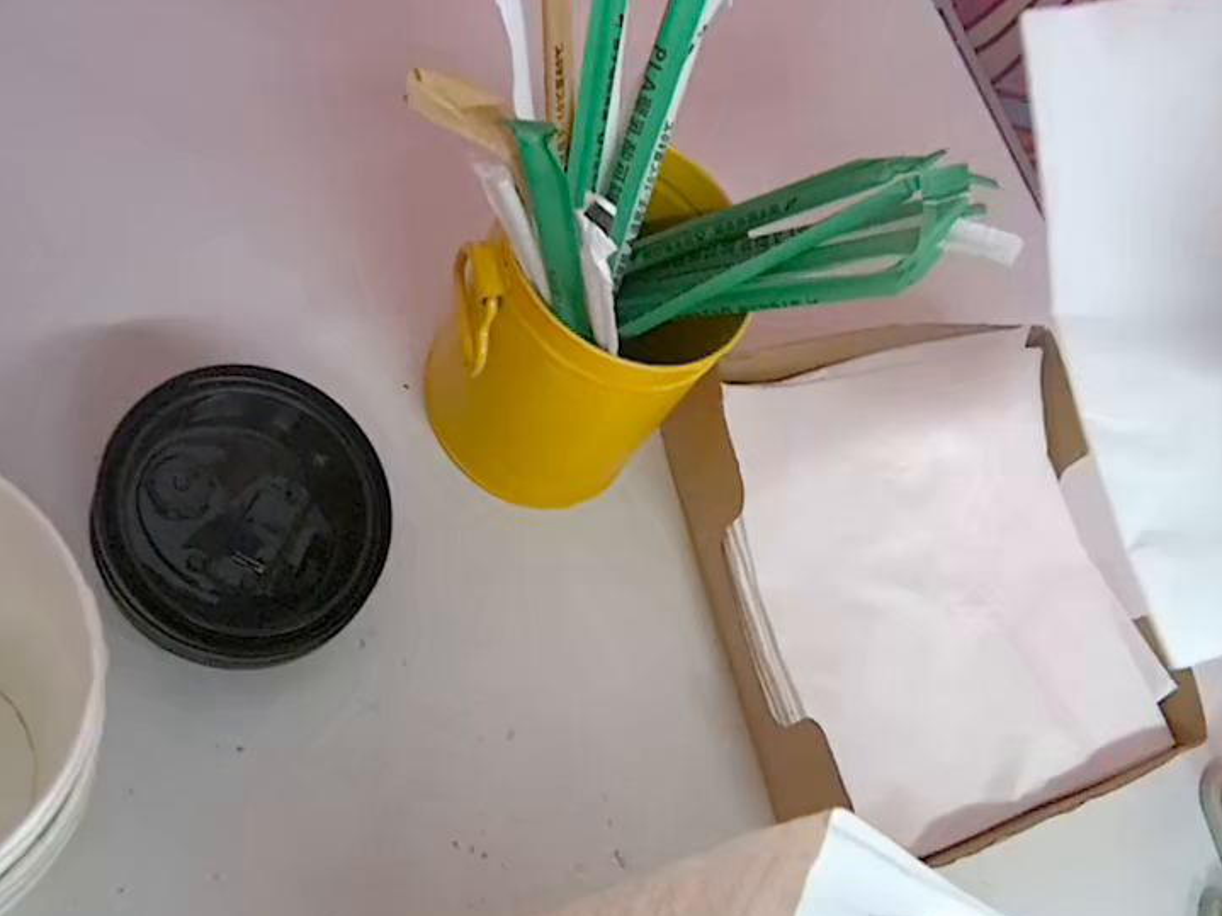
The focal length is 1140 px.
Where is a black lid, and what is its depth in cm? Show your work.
Position in the image: (240, 517)
Edges: (240, 366), (240, 667)
Apparent span = 667 - 366 = 301 px
True span: about 9.3 cm
Depth = focal length * true span / apparent span = 1140 * 9.3 / 301 = 35.2 cm
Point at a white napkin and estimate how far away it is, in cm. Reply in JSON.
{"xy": [1214, 99], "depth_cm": 37.1}
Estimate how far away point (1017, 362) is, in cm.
57.2
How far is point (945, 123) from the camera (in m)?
0.698
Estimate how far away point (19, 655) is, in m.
0.265
